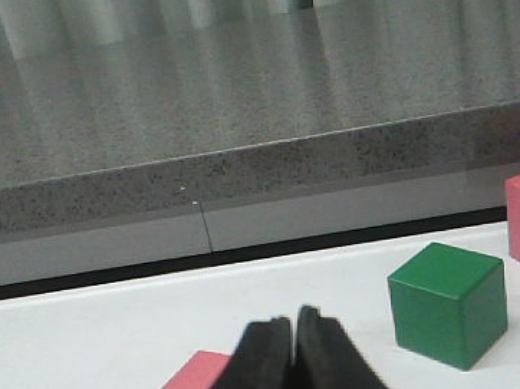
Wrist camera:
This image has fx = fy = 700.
Please work out how wide the green cube near (448, 299) is. Answer in millimetres. 73
How far from the camera would you say the green cube near (448, 299) is (millimetres)? 386
